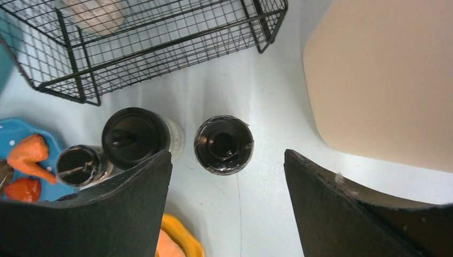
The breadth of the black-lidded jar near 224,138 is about 56 mm.
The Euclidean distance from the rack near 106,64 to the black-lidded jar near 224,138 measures 132 mm.
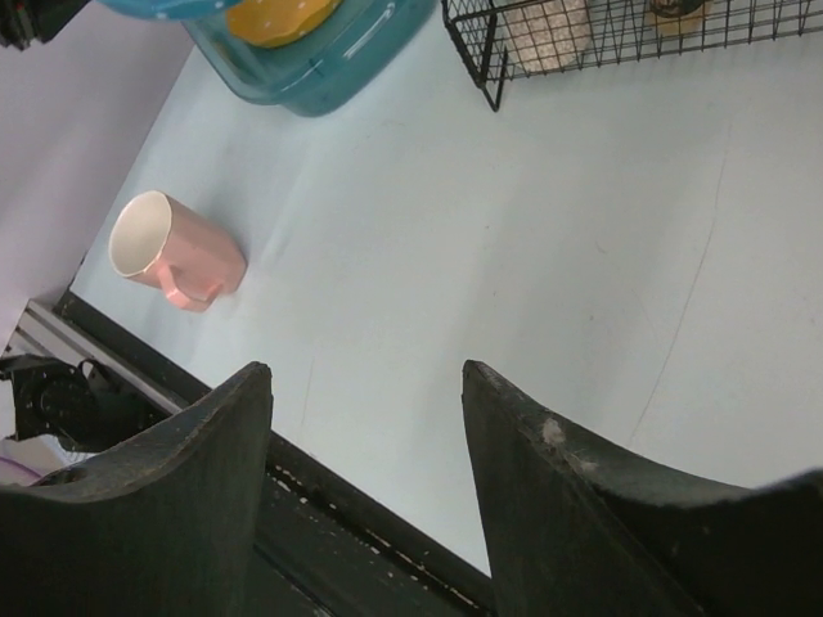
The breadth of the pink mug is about 77 mm.
